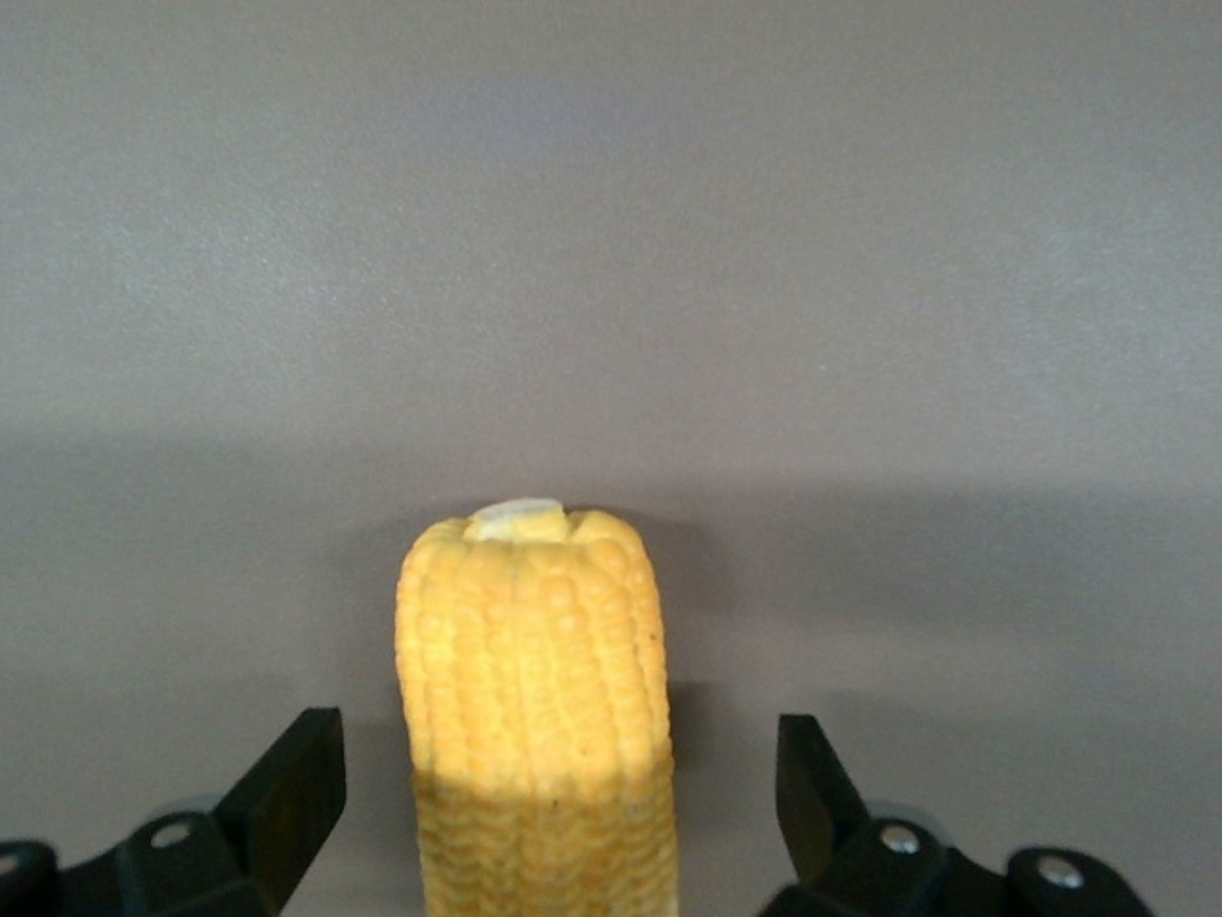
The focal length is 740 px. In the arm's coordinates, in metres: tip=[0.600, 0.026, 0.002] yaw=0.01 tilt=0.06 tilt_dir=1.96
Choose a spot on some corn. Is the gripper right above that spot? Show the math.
Corn: pixel (527, 619)
Going straight down, the gripper lands at: (567, 730)
Offset right in the image ~ -0.003 m
Offset up in the image ~ 0.036 m
Image right, in the arm's axes = (cos(yaw), sin(yaw)) = (cos(0.01), sin(0.01)) = (1.000, 0.010)
Image up, in the arm's axes = (-sin(yaw), cos(yaw)) = (-0.010, 1.000)
Move = offset right * image right + offset up * image up = -0.003 * (1.000, 0.010) + 0.036 * (-0.010, 1.000) = (-0.003, 0.036) m
Target = tip + move = (0.600, 0.026) + (-0.003, 0.036) = (0.597, 0.062) m
Length of the move = sqrt((-0.003)**2 + 0.036**2) = 0.036 m
Lined up (within 0.02 m)? 0.036 >= 0.02, so no
